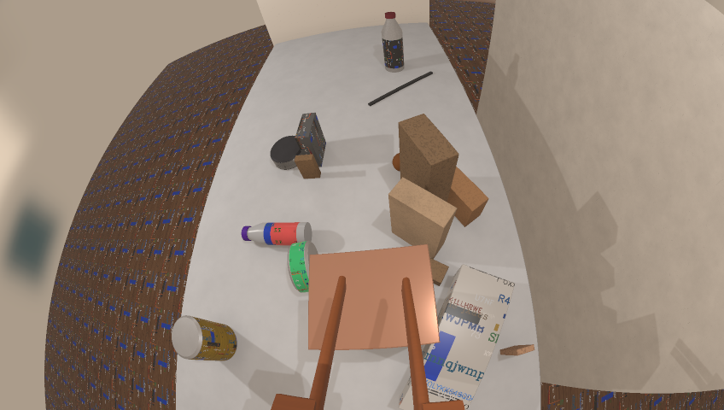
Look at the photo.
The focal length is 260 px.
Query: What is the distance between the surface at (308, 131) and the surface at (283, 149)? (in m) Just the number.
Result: 0.109
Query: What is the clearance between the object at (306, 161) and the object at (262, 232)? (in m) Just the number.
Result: 0.120
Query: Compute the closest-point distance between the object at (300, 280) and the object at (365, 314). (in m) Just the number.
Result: 0.053
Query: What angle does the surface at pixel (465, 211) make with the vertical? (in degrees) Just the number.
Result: 1
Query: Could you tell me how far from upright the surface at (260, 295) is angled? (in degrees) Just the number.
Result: 90
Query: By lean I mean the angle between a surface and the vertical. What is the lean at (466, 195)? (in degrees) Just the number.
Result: 90
